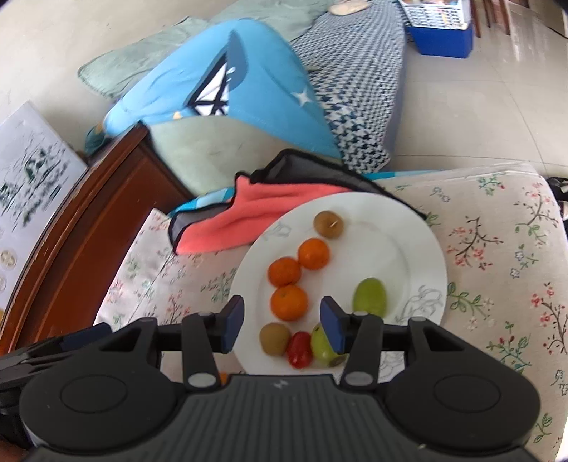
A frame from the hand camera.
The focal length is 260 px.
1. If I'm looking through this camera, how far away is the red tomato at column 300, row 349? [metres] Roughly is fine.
Measured from the camera, the red tomato at column 300, row 349 is 0.19m away.
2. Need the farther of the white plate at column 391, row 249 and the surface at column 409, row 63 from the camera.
In this photo, of the white plate at column 391, row 249 and the surface at column 409, row 63, the more distant one is the surface at column 409, row 63.
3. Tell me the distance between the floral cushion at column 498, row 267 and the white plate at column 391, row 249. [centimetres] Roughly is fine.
The segment joining the floral cushion at column 498, row 267 and the white plate at column 391, row 249 has a length of 10cm.
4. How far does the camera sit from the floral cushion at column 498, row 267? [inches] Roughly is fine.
The floral cushion at column 498, row 267 appears at a camera distance of 7in.
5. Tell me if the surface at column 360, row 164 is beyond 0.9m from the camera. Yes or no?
No
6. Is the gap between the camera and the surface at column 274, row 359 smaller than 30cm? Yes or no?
Yes
